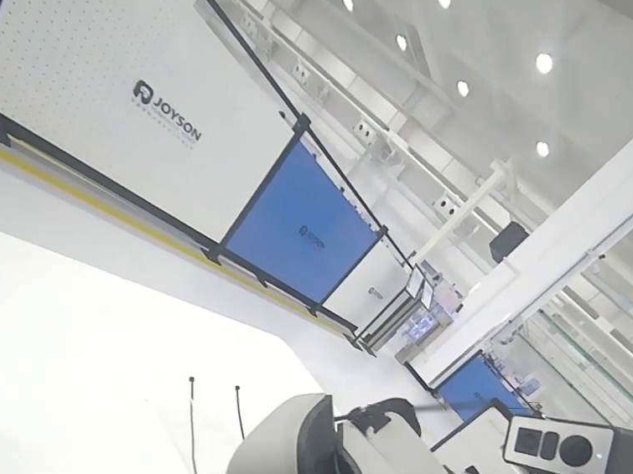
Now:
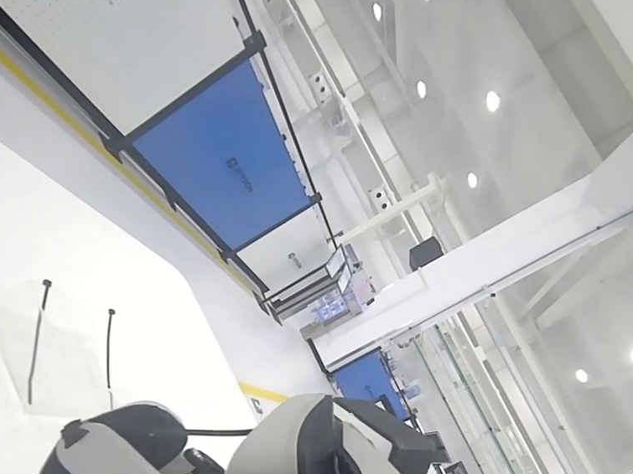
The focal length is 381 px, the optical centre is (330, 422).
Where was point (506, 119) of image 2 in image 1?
[566, 73]
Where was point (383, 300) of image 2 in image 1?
[473, 302]
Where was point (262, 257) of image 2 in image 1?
[346, 301]
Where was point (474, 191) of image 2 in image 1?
[548, 158]
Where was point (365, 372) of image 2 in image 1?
[471, 379]
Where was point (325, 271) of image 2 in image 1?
[407, 294]
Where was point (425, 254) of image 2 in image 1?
[508, 241]
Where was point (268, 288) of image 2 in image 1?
[357, 326]
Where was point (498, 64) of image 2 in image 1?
[540, 25]
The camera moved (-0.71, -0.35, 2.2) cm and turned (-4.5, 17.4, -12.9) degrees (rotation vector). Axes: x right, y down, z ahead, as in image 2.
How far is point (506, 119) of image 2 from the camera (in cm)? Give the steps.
Same point in image 1: (566, 73)
Lens distortion: too large to triangulate
Estimated depth ≈ 326.4 cm
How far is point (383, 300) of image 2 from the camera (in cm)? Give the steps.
Same point in image 1: (473, 302)
Lens distortion: small
With the camera's turn undone = (473, 302) rotated by (4.5, -17.4, 12.9) degrees = (379, 299)
Shift in x = 379 - 383 = -4 px, too small to triangulate
Estimated depth ≈ 330.3 cm
